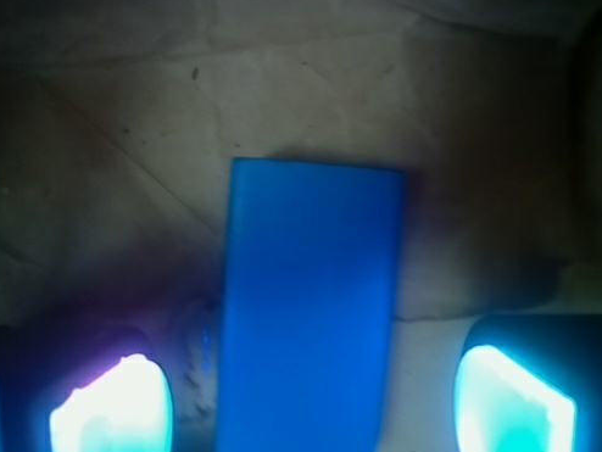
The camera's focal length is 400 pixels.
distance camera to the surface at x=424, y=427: 8 cm
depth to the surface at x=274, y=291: 7 cm
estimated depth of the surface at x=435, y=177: 8 cm
